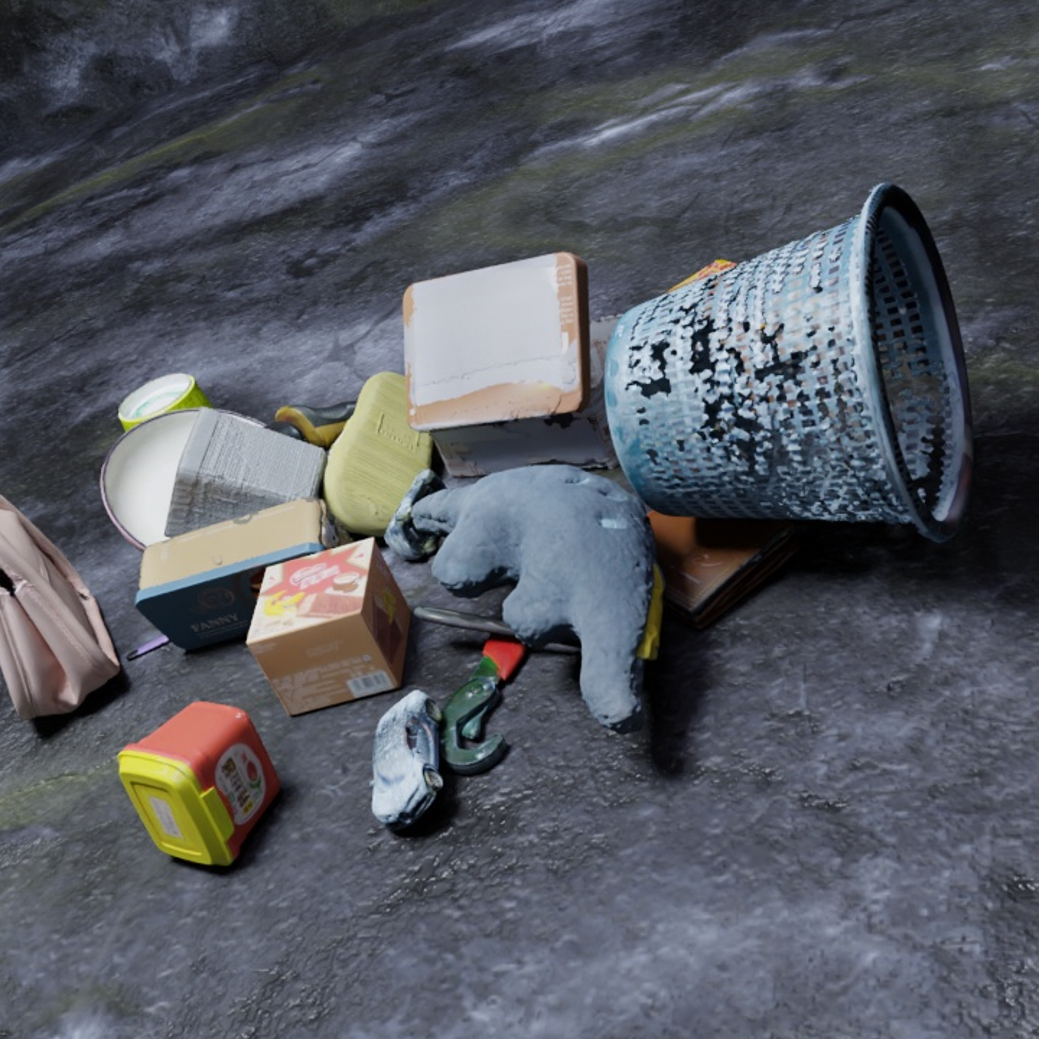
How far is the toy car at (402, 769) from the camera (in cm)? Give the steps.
Edges: (409, 692), (409, 827)
True size across the line of sight ≈ 8.9 cm
Size in the image = 827 − 692 = 135 px
Focal length ≈ 1320 px
Distance from the camera = focal length × true size ÷ size in the image = 1320 × 8.9 ÷ 135 = 87.0 cm
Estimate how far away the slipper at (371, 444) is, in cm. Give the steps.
Edges: (406, 380), (335, 516)
True size across the line of sight ≈ 13.8 cm
Size in the image = √((406 − 335)² + (516 − 380)²) = 153 px
Distance from the camera = focal length × true size ÷ size in the image = 1320 × 13.8 ÷ 153 = 119.1 cm
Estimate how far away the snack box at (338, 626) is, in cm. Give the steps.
Edges: (249, 651), (409, 606)
True size across the line of sight ≈ 12.5 cm
Size in the image = √((409 − 249)² + (651 − 606)²) = 166 px
Distance from the camera = focal length × true size ÷ size in the image = 1320 × 12.5 ÷ 166 = 99.4 cm
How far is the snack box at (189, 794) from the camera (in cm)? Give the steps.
Edges: (159, 726), (235, 860)
True size across the line of sight ≈ 10.4 cm
Size in the image = √((235 − 159)² + (860 − 726)²) = 154 px
Distance from the camera = focal length × true size ÷ size in the image = 1320 × 10.4 ÷ 154 = 89.1 cm
